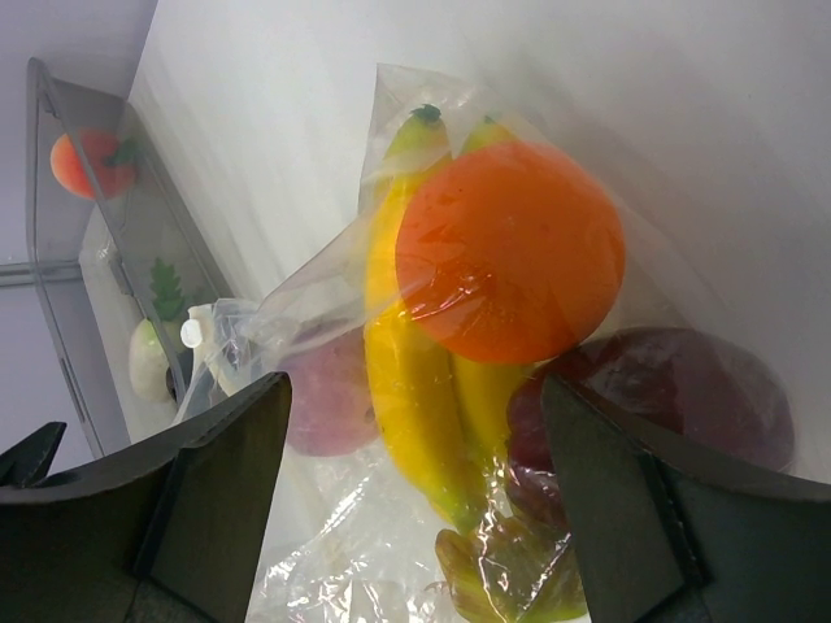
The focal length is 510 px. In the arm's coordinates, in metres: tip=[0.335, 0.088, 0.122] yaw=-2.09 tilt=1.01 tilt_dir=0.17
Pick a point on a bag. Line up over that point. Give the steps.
Bag: pixel (488, 269)
Going straight down, the gripper lands at: (464, 369)
Offset right in the picture ≈ 0.012 m
Offset up in the picture ≈ 0.032 m
Picture right, in the arm's axes = (cos(yaw), sin(yaw)) = (cos(-2.09), sin(-2.09)) = (-0.496, -0.868)
Picture up, in the arm's axes = (-sin(yaw), cos(yaw)) = (0.868, -0.496)
Move = offset right × picture right + offset up × picture up = 0.012 × (-0.496, -0.868) + 0.032 × (0.868, -0.496) = (0.022, -0.026) m
Goal = tip + move = (0.335, 0.088) + (0.022, -0.026) = (0.357, 0.062) m
Length of the move = √(0.022² + (-0.026)²) = 0.034 m
Lined up before the move (within 0.02 m)? 0.034 ≥ 0.02, so no
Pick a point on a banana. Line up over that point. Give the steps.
Banana: pixel (408, 366)
Going straight down, the gripper lands at: (464, 369)
Offset right in the picture ≈ -0.015 m
Offset up in the picture ≈ 0.000 m
Picture right, in the arm's axes = (cos(yaw), sin(yaw)) = (cos(-2.09), sin(-2.09)) = (-0.496, -0.868)
Picture up, in the arm's axes = (-sin(yaw), cos(yaw)) = (0.868, -0.496)
Move = offset right × picture right + offset up × picture up = -0.015 × (-0.496, -0.868) + 0.000 × (0.868, -0.496) = (0.007, 0.013) m
Goal = tip + move = (0.335, 0.088) + (0.007, 0.013) = (0.342, 0.101) m
Length of the move = √(0.007² + 0.013²) = 0.015 m
Lined up before the move (within 0.02 m)? 0.015 < 0.02, so yes
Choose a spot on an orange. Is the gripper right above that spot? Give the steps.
Orange: pixel (512, 252)
Going straight down, the gripper lands at: (464, 369)
Offset right in the picture ≈ 0.016 m
Offset up in the picture ≈ 0.037 m
Picture right, in the arm's axes = (cos(yaw), sin(yaw)) = (cos(-2.09), sin(-2.09)) = (-0.496, -0.868)
Picture up, in the arm's axes = (-sin(yaw), cos(yaw)) = (0.868, -0.496)
Move = offset right × picture right + offset up × picture up = 0.016 × (-0.496, -0.868) + 0.037 × (0.868, -0.496) = (0.024, -0.032) m
Goal = tip + move = (0.335, 0.088) + (0.024, -0.032) = (0.359, 0.056) m
Length of the move = √(0.024² + (-0.032)²) = 0.040 m
Lined up (within 0.02 m)? 0.040 ≥ 0.02, so no
